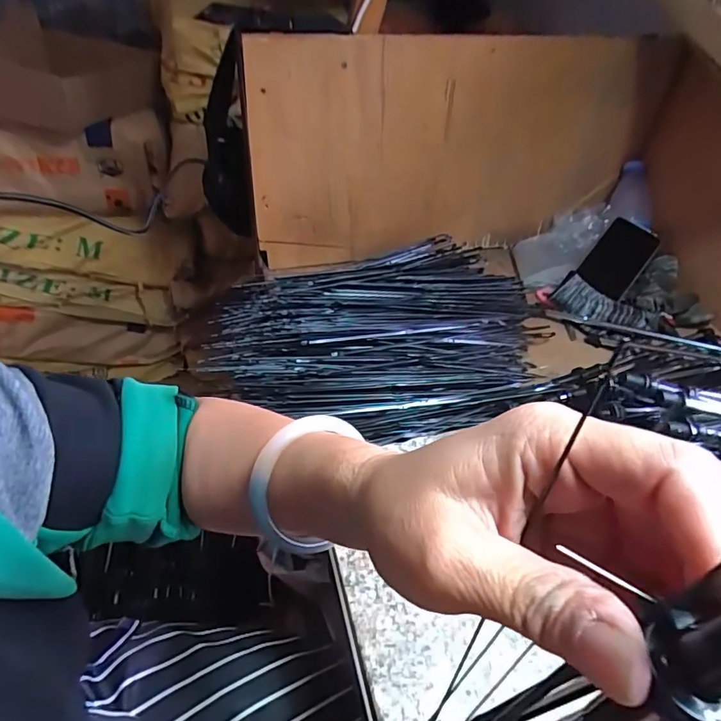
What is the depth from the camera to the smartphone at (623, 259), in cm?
69.7
